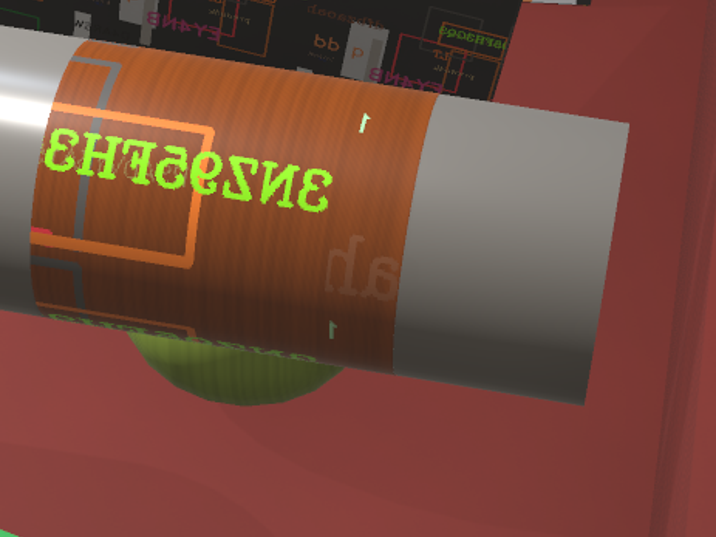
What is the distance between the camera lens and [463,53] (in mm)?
496

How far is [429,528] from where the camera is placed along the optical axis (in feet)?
1.724

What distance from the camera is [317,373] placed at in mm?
529

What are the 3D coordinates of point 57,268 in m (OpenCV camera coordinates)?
(-0.061, 0.000, 0.446)

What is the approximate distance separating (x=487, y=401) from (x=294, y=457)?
5.4cm

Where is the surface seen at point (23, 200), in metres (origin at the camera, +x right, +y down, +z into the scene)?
(-0.067, -0.014, 0.441)

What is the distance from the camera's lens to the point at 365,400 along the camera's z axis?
56.0 cm

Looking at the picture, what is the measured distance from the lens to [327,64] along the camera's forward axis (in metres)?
0.507

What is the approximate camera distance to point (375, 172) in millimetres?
434

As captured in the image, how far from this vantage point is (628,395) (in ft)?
1.857

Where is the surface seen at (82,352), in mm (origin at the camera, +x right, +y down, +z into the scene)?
(-71, 22, 569)

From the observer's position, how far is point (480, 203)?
43.1 cm

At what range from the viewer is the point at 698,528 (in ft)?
1.200
